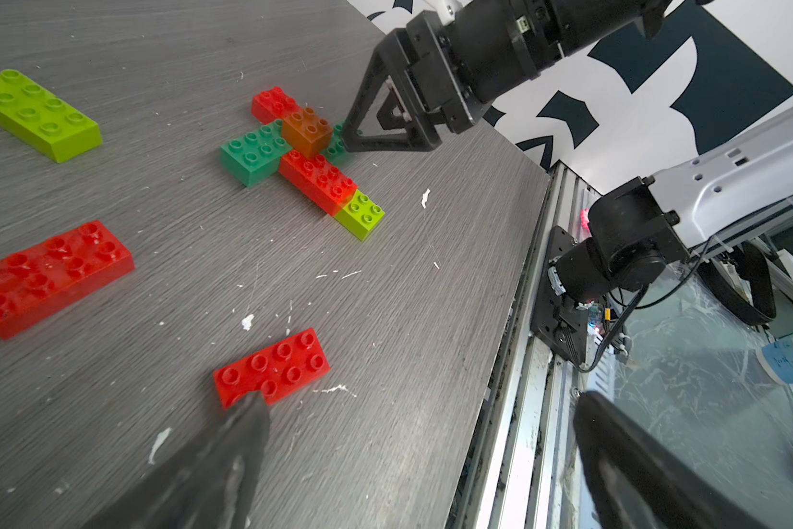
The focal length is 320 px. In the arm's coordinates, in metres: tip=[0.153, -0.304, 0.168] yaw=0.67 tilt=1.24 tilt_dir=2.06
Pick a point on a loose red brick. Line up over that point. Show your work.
Loose red brick: pixel (273, 366)
Spot straight below the gripper: (301, 478)
Offset right in the image ≈ -0.034 m
Offset up in the image ≈ 0.052 m
Image right, in the arm's axes = (cos(yaw), sin(yaw)) = (cos(0.67), sin(0.67)) = (0.784, 0.621)
Image up, in the arm's axes = (-sin(yaw), cos(yaw)) = (-0.621, 0.784)
Move = offset right × image right + offset up × image up = -0.034 × (0.784, 0.621) + 0.052 × (-0.621, 0.784) = (-0.059, 0.020) m
Goal = tip + move = (0.153, -0.304) + (-0.059, 0.020) = (0.094, -0.284) m
Distance to move = √((-0.059)² + 0.020²) = 0.062 m
Lined up before the move (within 0.02 m)? 0.062 ≥ 0.02, so no
